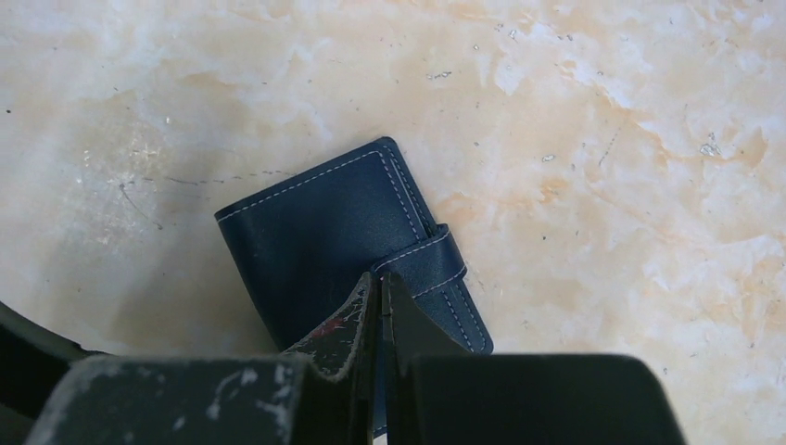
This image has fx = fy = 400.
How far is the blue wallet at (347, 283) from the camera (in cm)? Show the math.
True size ≈ 7.9 cm
Edge pixels: (264, 321), (452, 237)
Apparent size = √((452 - 264)² + (321 - 237)²) = 206 px
Distance from the camera = focal length × true size / apparent size = 400 × 7.9 / 206 = 15.3 cm
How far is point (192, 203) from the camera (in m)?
0.160
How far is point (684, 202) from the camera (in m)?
0.195
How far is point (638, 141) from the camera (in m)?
0.191
